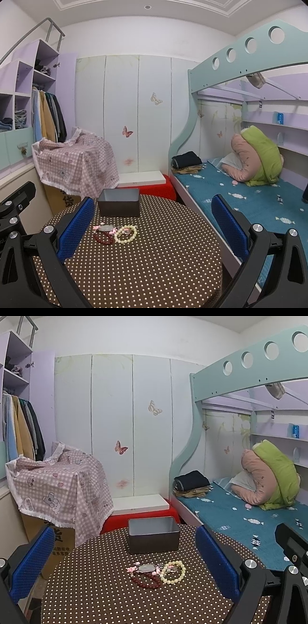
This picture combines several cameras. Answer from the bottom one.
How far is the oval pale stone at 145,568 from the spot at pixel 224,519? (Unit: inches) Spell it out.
thirty-nine inches
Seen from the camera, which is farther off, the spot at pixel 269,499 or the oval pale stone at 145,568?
the spot at pixel 269,499
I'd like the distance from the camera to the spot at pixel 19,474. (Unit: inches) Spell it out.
thirty-three inches
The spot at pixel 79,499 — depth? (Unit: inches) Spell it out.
thirty-five inches
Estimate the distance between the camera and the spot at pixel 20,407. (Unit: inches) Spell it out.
thirty-seven inches
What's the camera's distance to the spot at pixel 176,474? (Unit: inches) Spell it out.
seventy-three inches
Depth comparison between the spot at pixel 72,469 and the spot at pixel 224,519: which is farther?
the spot at pixel 224,519
